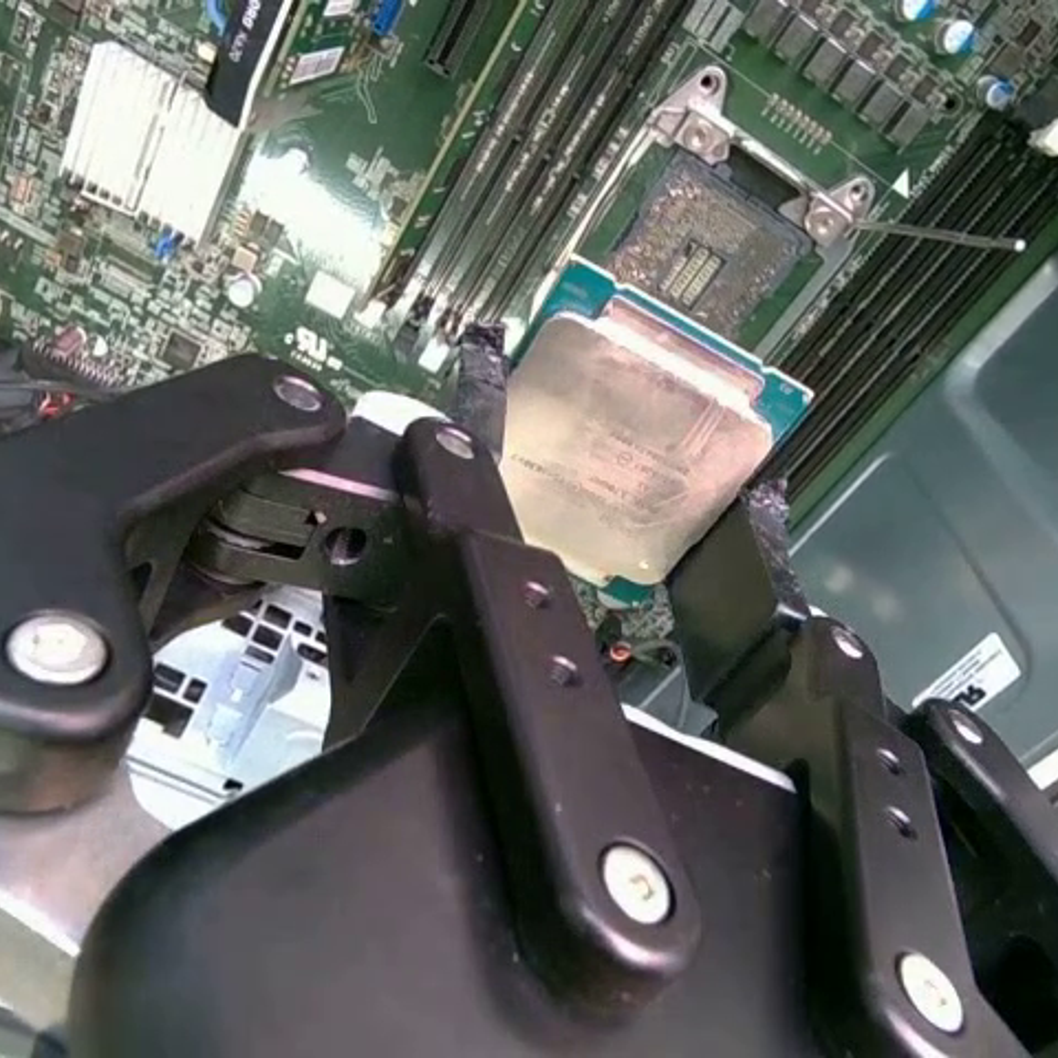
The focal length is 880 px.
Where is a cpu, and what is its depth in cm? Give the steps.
Location: (657, 422)
Edges: (510, 375), (728, 501)
Apparent size = √((728 - 510)² + (501 - 375)²) = 252 px
True size ≈ 4.2 cm
Depth = focal length · true size / apparent size = 880 · 4.2 / 252 = 14.7 cm
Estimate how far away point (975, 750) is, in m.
0.11
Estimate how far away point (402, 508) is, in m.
0.10
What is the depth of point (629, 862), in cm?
6.2
